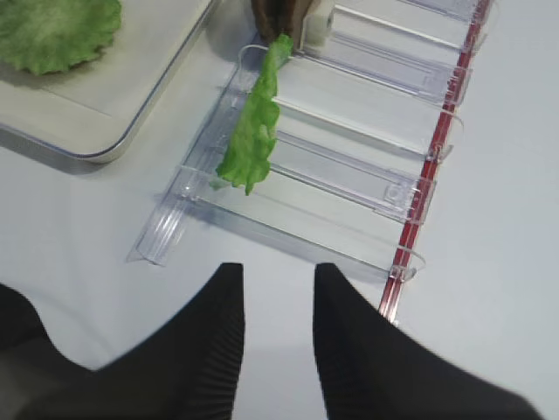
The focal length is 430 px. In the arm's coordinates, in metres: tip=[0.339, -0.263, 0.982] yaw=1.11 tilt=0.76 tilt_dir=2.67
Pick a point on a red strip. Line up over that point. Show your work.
Red strip: at (436, 157)
Going straight down, the gripper lands at: (276, 332)
Gap right in the picture ≈ 0.130 m
Gap up in the picture ≈ 0.137 m
Picture right, in the arm's axes = (cos(yaw), sin(yaw)) = (cos(1.11), sin(1.11)) = (0.445, 0.896)
Picture up, in the arm's axes = (-sin(yaw), cos(yaw)) = (-0.896, 0.445)
Move = gap right · picture right + gap up · picture up = 0.130 · (0.445, 0.896) + 0.137 · (-0.896, 0.445) = (-0.065, 0.177) m
Target = tip + move = (0.339, -0.263) + (-0.065, 0.177) = (0.274, -0.086) m
Length of the move = √((-0.065)² + 0.177²) = 0.189 m
Lined up before the move (within 0.02 m)? 0.189 ≥ 0.02, so no
